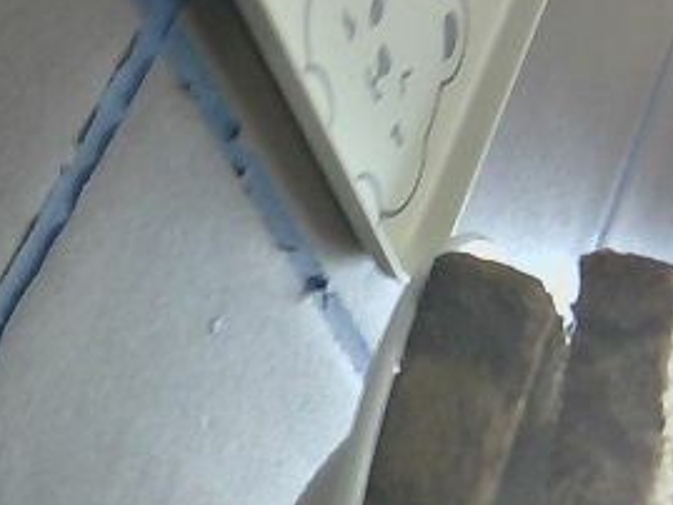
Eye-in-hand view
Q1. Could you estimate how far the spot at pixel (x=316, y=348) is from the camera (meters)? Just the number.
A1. 0.368

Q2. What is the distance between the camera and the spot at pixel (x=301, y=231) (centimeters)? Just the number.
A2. 34.9

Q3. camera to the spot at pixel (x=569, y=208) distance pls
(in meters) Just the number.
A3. 0.571

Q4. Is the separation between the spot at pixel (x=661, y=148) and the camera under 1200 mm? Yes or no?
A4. Yes.

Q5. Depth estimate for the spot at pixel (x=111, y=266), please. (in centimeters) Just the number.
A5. 27.1

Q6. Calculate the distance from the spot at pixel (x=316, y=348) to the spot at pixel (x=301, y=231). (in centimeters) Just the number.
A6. 4.2

